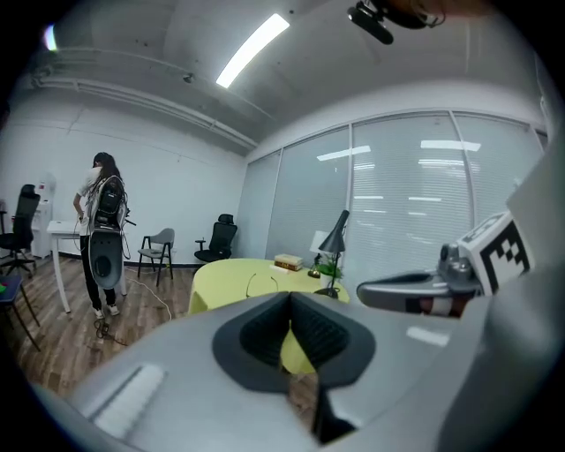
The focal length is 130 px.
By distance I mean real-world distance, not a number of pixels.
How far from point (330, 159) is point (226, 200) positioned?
2.252 m

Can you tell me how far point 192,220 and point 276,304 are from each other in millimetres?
2842

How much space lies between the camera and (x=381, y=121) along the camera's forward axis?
101.1cm

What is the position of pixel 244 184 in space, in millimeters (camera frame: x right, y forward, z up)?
(-917, 2822, 898)

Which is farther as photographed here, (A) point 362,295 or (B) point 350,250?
(B) point 350,250

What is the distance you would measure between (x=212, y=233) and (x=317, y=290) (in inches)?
98.63

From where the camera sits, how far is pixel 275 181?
2.035 metres

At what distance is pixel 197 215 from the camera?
2347 millimetres

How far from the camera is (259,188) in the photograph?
7.636 ft

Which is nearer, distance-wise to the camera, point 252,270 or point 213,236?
point 252,270

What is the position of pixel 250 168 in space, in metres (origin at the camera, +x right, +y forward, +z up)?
(-0.767, 2.735, 1.232)

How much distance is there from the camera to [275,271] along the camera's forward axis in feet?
3.422

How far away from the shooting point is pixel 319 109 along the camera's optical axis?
160.6 cm

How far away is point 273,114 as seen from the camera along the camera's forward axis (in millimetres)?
2458

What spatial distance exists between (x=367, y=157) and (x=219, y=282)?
161.1cm

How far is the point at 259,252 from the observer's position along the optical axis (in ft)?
6.711

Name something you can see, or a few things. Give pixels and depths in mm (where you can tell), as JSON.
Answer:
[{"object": "glasses", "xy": [247, 293]}, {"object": "table", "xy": [220, 280], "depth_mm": 696}]
